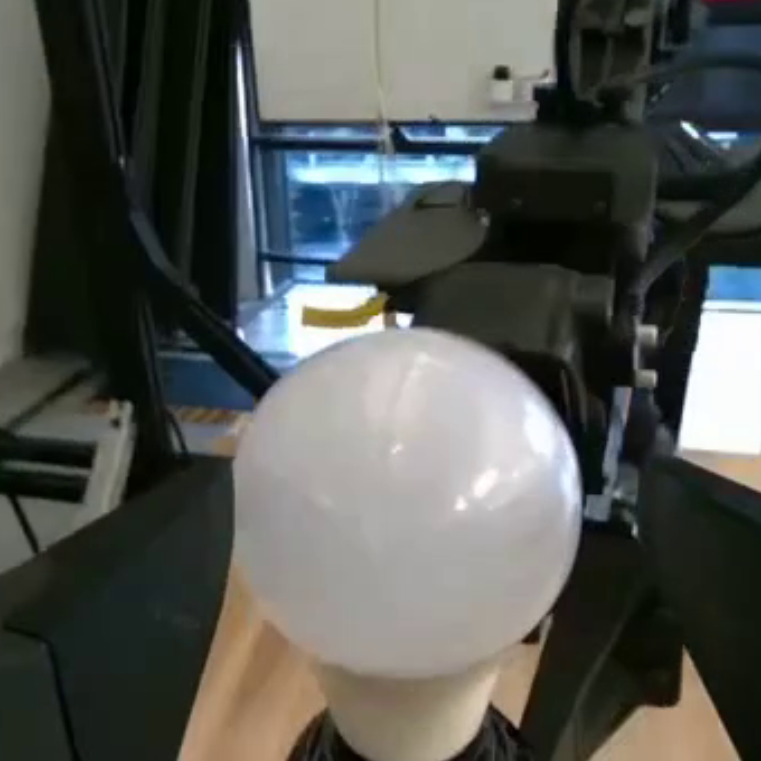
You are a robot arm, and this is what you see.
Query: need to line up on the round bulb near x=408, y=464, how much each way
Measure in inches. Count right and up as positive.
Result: [-0.2, 0.1]
